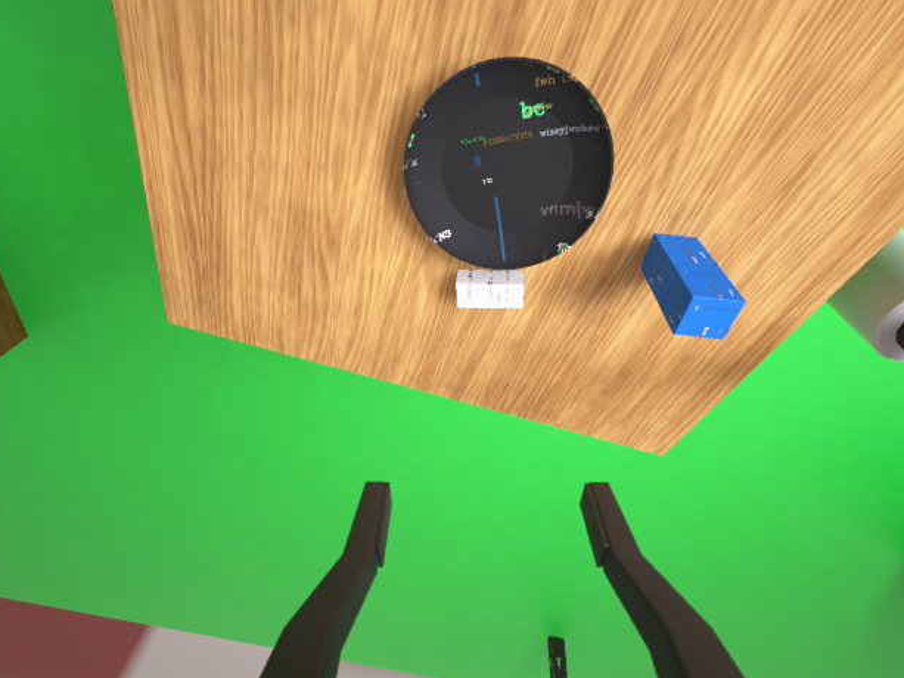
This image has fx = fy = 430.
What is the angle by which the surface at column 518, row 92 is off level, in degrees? ~27 degrees
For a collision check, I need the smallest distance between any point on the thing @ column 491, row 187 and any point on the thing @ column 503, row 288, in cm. ~1.2 cm
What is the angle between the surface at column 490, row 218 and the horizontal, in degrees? ~0 degrees
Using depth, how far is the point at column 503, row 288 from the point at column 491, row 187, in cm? ~8.5 cm
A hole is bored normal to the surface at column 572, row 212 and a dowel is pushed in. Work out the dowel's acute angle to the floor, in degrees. ~57 degrees
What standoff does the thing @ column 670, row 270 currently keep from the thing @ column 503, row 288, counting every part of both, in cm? ~10.4 cm
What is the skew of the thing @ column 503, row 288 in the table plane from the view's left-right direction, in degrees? ~3 degrees
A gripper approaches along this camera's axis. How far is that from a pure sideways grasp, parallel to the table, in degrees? ~50 degrees
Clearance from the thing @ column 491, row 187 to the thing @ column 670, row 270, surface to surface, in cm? ~5.9 cm
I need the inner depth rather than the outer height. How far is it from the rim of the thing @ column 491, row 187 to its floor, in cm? ~1.9 cm
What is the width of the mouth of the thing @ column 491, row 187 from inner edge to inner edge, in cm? ~15.2 cm
